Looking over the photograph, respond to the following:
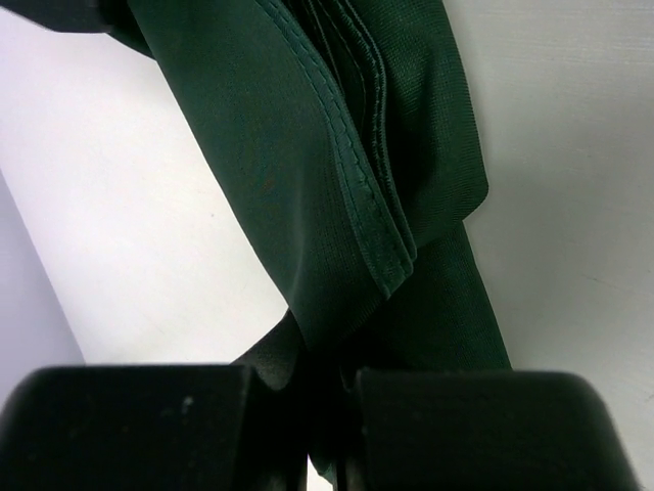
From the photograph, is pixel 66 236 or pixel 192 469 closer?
pixel 192 469

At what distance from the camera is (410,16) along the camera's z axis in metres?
0.089

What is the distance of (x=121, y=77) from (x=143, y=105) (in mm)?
19

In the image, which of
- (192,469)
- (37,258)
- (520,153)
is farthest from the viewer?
(37,258)

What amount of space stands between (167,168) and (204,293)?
72mm

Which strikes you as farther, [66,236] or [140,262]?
[66,236]

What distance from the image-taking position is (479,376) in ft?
0.111

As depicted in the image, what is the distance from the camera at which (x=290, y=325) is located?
0.105 metres

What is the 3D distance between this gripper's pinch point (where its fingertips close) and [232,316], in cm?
8.5

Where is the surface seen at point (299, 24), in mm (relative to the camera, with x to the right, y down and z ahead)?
(-7, -56, 99)

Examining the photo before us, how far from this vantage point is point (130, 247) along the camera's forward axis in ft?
0.895

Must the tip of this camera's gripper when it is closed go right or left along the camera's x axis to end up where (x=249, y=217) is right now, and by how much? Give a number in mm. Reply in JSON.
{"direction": "left", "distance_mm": 23}

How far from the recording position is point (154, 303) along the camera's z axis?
0.944ft

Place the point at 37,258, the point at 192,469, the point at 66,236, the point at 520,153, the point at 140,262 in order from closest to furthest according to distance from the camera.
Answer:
1. the point at 192,469
2. the point at 520,153
3. the point at 140,262
4. the point at 66,236
5. the point at 37,258

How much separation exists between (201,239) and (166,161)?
0.042 metres

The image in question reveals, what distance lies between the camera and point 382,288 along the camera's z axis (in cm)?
9.3

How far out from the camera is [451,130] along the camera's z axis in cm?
9.4

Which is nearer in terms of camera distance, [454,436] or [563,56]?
[454,436]

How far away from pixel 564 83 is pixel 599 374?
7.1 centimetres

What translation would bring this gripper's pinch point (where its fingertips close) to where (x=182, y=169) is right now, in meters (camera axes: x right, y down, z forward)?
(-0.065, -0.055, 0.038)

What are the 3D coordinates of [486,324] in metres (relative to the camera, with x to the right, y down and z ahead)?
(0.044, 0.021, 0.111)

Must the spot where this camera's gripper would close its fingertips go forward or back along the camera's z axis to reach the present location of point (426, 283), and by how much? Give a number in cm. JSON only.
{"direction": "back", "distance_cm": 4.1}

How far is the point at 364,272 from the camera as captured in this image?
0.304ft

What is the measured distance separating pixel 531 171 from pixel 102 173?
249mm

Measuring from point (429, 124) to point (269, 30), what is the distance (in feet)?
0.157

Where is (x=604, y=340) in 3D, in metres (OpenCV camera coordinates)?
(0.066, 0.022, 0.095)

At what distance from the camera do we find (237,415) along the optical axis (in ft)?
0.105
